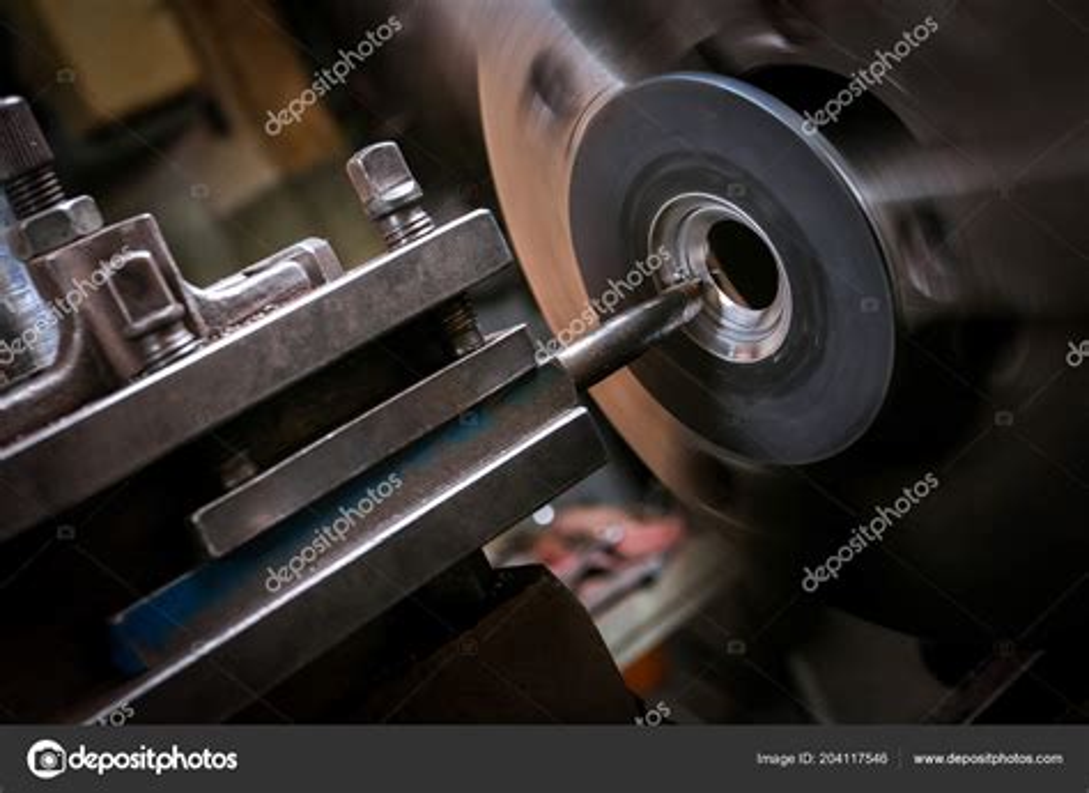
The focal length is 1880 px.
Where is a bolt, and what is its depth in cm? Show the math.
Location: (407, 226)
Opposite edges: (366, 148), (472, 350)
Size in the image = sqrt((472 - 366)**2 + (350 - 148)**2) = 228 px
Physical size ~ 7.0 cm
Depth = focal length * physical size / size in the image = 1880 * 7.0 / 228 = 57.7 cm
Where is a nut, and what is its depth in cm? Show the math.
Location: (53, 226)
Opposite edges: (10, 244), (97, 208)
Size in the image = sqrt((97 - 10)**2 + (244 - 208)**2) = 94 px
Physical size ~ 2.7 cm
Depth = focal length * physical size / size in the image = 1880 * 2.7 / 94 = 54.0 cm
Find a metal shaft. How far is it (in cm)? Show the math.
Location: (630, 334)
Opposite edges: (568, 371), (701, 290)
Size in the image = sqrt((701 - 568)**2 + (371 - 290)**2) = 156 px
Physical size ~ 5.2 cm
Depth = focal length * physical size / size in the image = 1880 * 5.2 / 156 = 62.7 cm
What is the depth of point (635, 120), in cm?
61.9
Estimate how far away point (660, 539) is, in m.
0.801
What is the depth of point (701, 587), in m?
0.777
